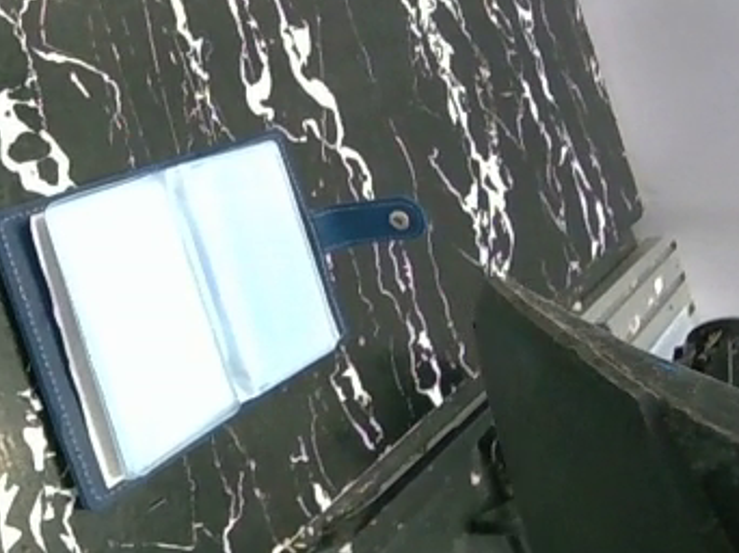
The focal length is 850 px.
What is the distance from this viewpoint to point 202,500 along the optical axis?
0.320 m

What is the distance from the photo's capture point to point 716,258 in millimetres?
772

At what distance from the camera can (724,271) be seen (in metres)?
0.774

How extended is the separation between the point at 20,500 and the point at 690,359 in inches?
14.66

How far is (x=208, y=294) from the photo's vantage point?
1.071 feet

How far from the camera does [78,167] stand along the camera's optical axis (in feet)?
0.963

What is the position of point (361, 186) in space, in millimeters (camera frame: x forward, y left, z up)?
(433, 4, 46)

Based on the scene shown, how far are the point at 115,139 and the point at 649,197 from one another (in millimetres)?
576

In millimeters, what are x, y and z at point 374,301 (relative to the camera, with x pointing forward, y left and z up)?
(429, -2, -12)

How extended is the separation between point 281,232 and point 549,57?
1.217ft

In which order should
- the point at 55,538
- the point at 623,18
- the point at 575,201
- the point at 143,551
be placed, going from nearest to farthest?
the point at 55,538, the point at 143,551, the point at 575,201, the point at 623,18

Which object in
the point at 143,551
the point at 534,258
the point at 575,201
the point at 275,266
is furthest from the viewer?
the point at 575,201

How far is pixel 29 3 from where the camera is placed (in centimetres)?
28.4

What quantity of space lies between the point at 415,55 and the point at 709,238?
1.264 ft

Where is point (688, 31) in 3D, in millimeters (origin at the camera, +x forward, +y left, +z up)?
(709, -255, 199)

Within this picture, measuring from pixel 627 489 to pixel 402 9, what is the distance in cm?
43.4

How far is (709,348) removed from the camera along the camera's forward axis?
19.37 inches

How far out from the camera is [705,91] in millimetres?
720

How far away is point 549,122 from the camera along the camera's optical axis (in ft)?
2.084

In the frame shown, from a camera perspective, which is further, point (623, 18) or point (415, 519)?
point (623, 18)

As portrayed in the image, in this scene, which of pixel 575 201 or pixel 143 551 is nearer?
pixel 143 551

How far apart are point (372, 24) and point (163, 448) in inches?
10.78

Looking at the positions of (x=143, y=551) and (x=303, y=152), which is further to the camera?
(x=303, y=152)
